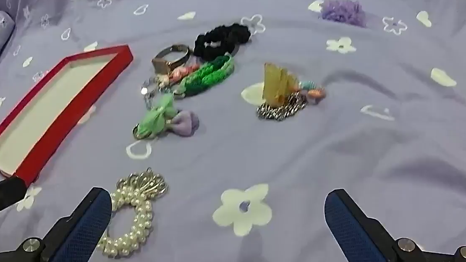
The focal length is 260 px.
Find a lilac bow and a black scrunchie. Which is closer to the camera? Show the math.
Lilac bow: at (184, 124), depth ≈ 26.9 cm
Black scrunchie: at (235, 35), depth ≈ 35.6 cm
Depths: 26.9 < 35.6
Closer: lilac bow
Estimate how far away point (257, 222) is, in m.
0.172
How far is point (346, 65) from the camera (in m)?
0.282
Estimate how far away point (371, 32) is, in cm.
31.3
